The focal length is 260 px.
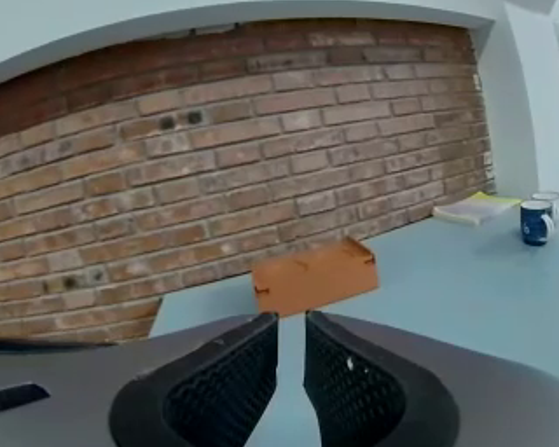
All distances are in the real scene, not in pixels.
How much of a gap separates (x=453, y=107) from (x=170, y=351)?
3.507 feet

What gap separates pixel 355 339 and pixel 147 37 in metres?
0.76

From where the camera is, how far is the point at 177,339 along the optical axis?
84 mm

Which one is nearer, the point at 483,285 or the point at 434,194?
the point at 483,285

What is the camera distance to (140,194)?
0.63m

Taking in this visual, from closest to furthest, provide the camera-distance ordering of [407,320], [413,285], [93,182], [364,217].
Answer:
[407,320], [413,285], [93,182], [364,217]

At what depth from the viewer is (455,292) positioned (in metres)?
0.44

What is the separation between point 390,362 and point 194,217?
0.66m

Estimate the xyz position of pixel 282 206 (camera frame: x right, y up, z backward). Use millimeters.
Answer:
(7, 45, -719)

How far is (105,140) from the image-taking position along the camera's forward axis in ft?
1.92

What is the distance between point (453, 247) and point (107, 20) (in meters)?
0.97

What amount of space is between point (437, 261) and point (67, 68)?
3.479ft

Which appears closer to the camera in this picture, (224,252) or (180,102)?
(180,102)

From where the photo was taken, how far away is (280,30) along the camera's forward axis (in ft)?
2.03

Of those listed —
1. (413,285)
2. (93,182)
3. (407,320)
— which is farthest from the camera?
(93,182)

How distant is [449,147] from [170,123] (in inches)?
35.84

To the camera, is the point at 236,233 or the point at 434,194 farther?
the point at 434,194

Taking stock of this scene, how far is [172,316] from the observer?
22.50 inches

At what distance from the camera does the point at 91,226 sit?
0.62m

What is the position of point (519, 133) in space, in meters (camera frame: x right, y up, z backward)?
(0.877, 0.297, -0.719)

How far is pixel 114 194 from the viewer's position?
618 millimetres

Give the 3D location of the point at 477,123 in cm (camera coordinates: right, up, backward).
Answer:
(77.0, 36.6, -82.4)

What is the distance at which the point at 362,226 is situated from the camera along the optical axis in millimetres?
785
